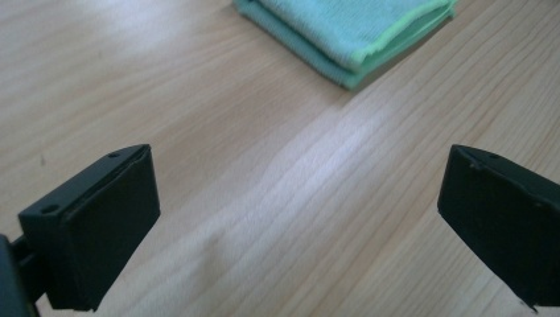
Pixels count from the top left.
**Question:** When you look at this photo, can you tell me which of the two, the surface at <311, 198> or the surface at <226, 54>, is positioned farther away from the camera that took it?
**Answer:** Looking at the surface at <311, 198> and the surface at <226, 54>, the one further back is the surface at <226, 54>.

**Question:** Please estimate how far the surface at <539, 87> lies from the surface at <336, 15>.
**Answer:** The straight-line distance between the surface at <539, 87> and the surface at <336, 15> is 5.4 inches.

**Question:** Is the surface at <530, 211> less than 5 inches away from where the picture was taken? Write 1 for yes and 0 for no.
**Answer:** 1

